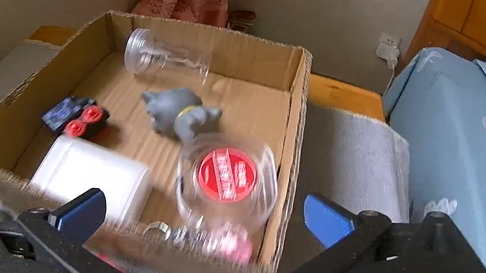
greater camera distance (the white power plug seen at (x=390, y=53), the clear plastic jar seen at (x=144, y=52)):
the white power plug
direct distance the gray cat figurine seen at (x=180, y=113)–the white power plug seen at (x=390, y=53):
104.2 cm
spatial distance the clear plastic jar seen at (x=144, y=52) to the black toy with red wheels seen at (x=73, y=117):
11.0 cm
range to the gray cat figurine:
26.7 cm
